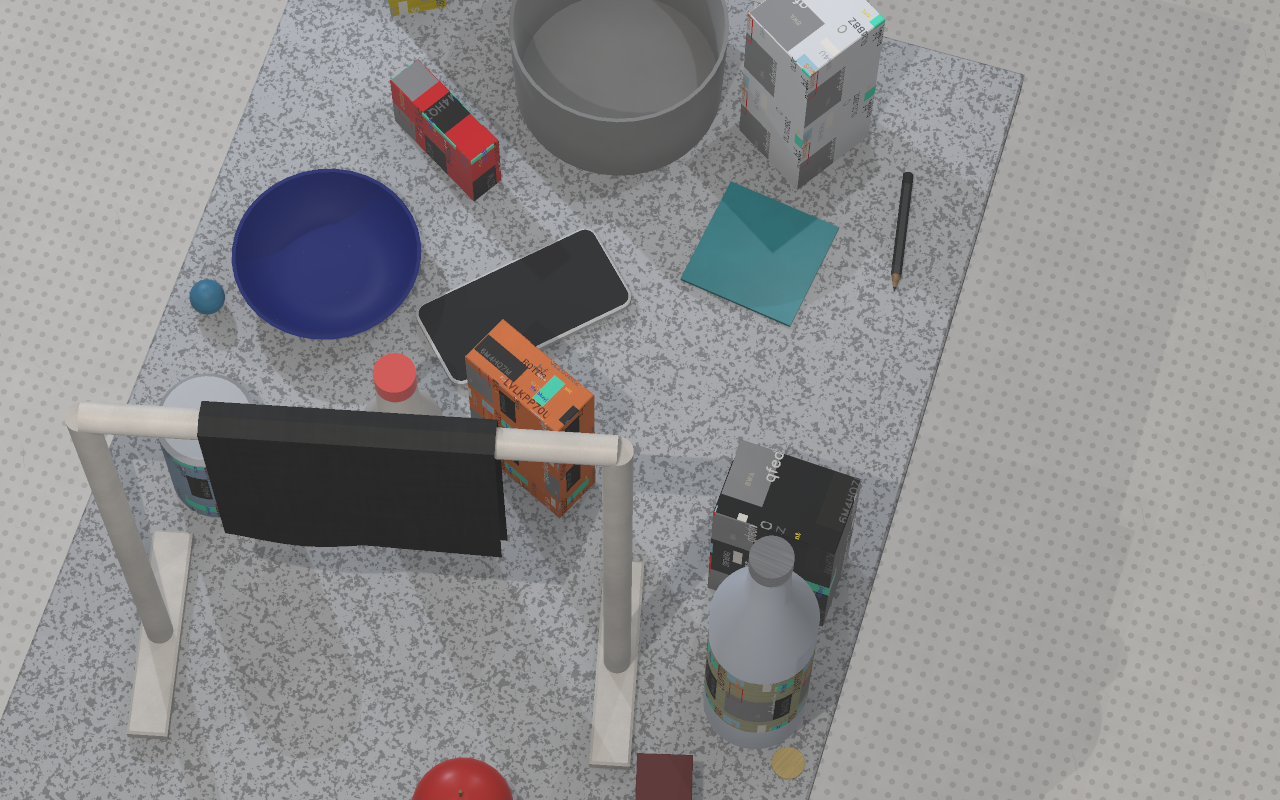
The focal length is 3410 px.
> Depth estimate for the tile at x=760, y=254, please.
2.66 meters
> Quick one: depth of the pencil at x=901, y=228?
2.66 meters
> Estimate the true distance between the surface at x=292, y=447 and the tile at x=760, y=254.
0.62 meters
